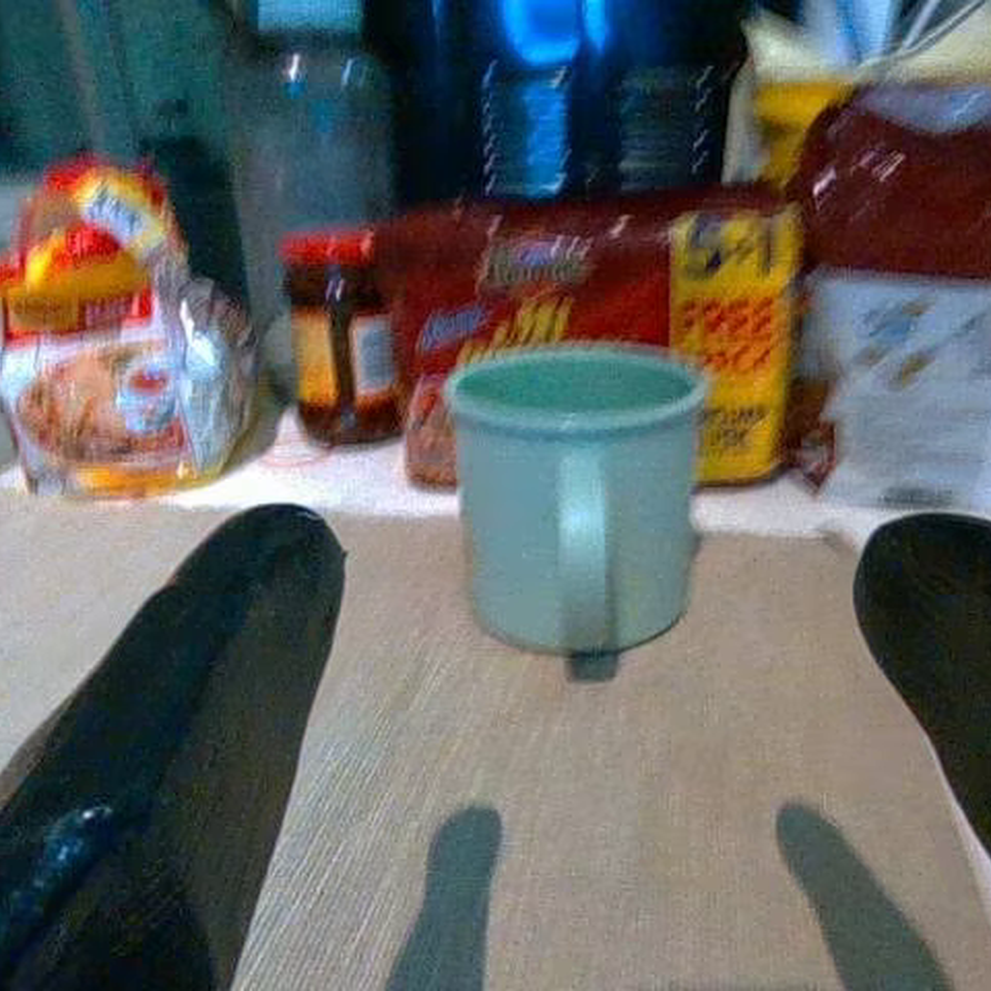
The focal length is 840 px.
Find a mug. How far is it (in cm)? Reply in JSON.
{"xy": [570, 498], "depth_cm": 23.8}
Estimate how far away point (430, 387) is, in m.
0.373
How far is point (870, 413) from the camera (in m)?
0.347
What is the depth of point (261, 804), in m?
0.076
